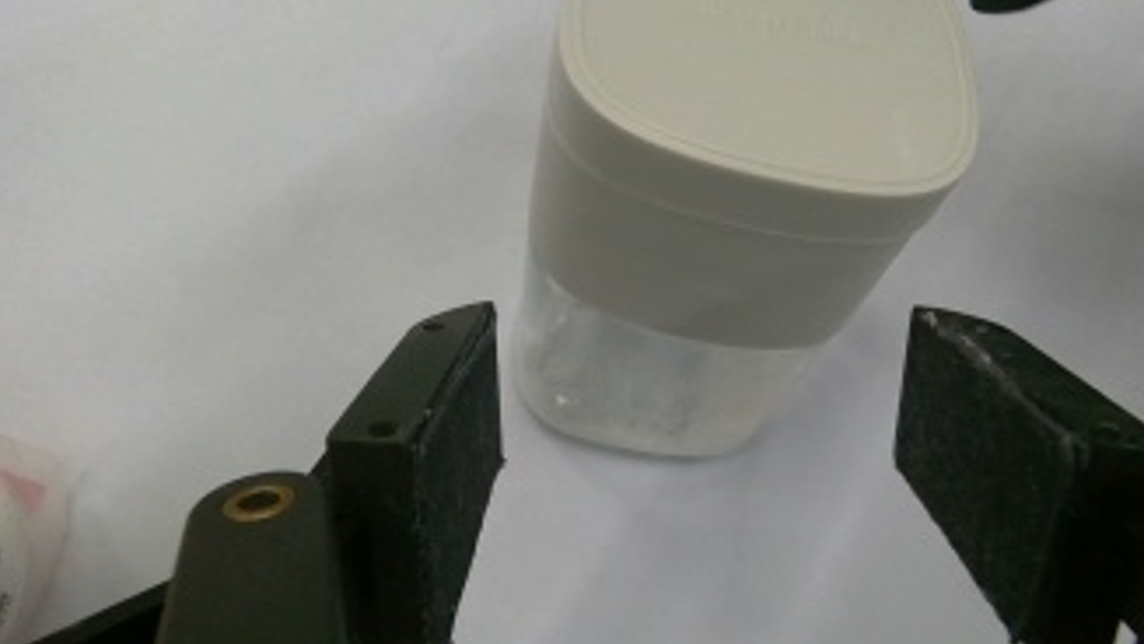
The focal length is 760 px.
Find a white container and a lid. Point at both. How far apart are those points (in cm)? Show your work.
White container: pixel (757, 148), depth: about 13.3 cm
Lid: pixel (767, 96), depth: about 13.8 cm
Difference in the image plane: about 1.2 cm
Depth difference = 13.8 - 13.3 = 0.5 cm
Distance = sqrt(difference in the image plane^2 + depth difference^2) = sqrt(1.2^2 + 0.5^2) = 1.3 cm
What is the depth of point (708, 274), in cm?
15.9
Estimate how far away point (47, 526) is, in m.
0.18
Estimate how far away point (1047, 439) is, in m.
0.07
